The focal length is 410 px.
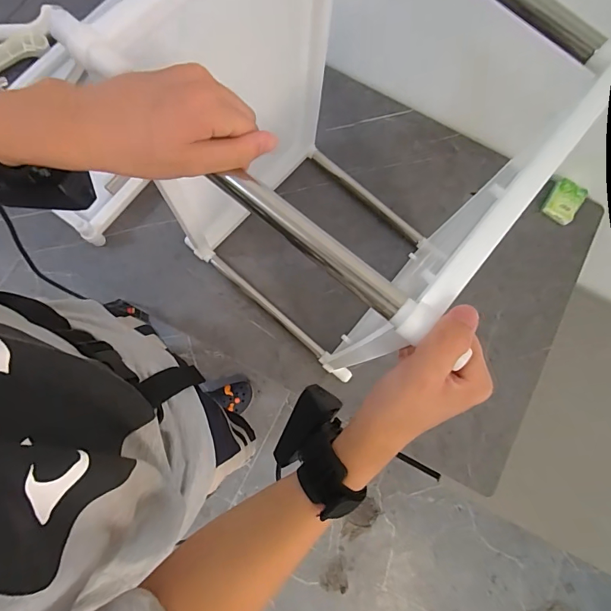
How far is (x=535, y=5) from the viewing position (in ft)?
1.113

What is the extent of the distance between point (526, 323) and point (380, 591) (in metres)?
1.018

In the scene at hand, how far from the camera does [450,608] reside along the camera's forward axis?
1273mm

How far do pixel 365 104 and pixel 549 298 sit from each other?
50.5 centimetres

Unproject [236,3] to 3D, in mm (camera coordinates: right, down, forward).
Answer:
(-60, -266, 360)

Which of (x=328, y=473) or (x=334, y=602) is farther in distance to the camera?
(x=334, y=602)

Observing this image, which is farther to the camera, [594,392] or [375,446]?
[594,392]

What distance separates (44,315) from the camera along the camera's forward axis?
429 mm

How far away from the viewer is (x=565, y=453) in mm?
1518

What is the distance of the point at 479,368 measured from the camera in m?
0.275

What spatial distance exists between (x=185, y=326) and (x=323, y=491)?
18.35 inches

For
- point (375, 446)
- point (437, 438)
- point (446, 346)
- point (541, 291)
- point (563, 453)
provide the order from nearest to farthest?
point (446, 346)
point (375, 446)
point (437, 438)
point (541, 291)
point (563, 453)

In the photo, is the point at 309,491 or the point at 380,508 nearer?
the point at 309,491

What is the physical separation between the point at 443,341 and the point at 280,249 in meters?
0.518

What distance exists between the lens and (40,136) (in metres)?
0.239

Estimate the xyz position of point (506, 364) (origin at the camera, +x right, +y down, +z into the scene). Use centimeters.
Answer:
(35.1, 10.2, 71.5)

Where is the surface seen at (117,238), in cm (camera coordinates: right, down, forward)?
(-32.4, -11.6, 70.5)

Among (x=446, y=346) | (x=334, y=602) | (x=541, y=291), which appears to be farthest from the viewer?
(x=334, y=602)

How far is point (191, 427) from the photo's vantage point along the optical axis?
458 mm

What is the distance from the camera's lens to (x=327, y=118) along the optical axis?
77.9 cm

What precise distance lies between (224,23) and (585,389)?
70.44 inches

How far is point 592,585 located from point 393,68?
5.243 ft

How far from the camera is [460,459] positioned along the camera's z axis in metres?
0.687
